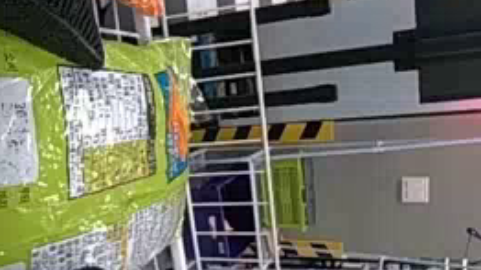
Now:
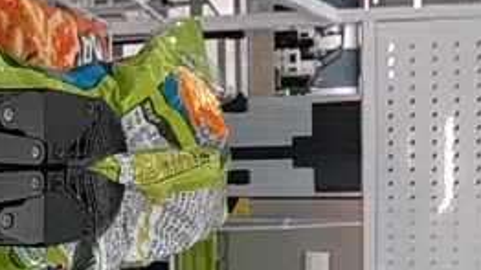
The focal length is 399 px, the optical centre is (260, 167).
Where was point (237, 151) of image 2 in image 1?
[323, 58]
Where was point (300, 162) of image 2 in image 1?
[403, 64]
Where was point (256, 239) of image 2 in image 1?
[343, 166]
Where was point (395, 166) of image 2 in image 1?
out of view
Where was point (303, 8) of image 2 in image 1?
out of view
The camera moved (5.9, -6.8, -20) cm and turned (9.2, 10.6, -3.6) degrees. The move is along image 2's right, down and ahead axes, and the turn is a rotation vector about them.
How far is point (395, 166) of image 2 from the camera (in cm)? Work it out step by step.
Match in image 1: out of view, so can't triangulate
Depth ≈ 46.7 cm
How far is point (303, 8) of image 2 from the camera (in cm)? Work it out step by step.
Match in image 1: out of view, so can't triangulate
Depth ≈ 40.6 cm
